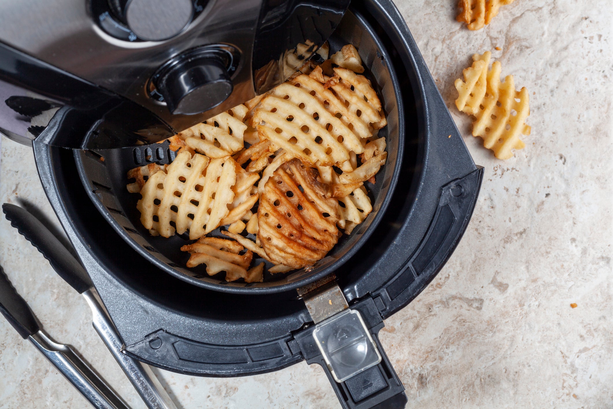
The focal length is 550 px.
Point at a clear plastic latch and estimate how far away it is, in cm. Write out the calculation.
Location: (346, 344)
Edge pixels: (332, 316), (360, 372)
Size in the image = √((360 - 332)² + (372 - 316)²) = 63 px
Physical size ≈ 3.9 cm
Depth = focal length · physical size / size in the image = 550 · 3.9 / 63 = 34.0 cm
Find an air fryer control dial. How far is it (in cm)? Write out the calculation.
Location: (195, 81)
Edge pixels: (161, 94), (230, 65)
Size in the image = √((230 - 161)² + (94 - 65)²) = 75 px
Physical size ≈ 3.7 cm
Depth = focal length · physical size / size in the image = 550 · 3.7 / 75 = 27.1 cm
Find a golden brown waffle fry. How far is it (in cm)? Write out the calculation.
Location: (296, 216)
Edge pixels: (293, 160), (299, 268)
Size in the image = √((299 - 293)² + (268 - 160)²) = 108 px
Physical size ≈ 7.6 cm
Depth = focal length · physical size / size in the image = 550 · 7.6 / 108 = 38.7 cm
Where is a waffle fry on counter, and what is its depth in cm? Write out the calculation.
Location: (493, 106)
Edge pixels: (472, 55), (512, 156)
Size in the image = √((512 - 472)² + (156 - 55)²) = 109 px
Physical size ≈ 8.9 cm
Depth = focal length · physical size / size in the image = 550 · 8.9 / 109 = 44.9 cm
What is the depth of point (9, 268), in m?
0.50
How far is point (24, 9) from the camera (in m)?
0.23
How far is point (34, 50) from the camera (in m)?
0.24
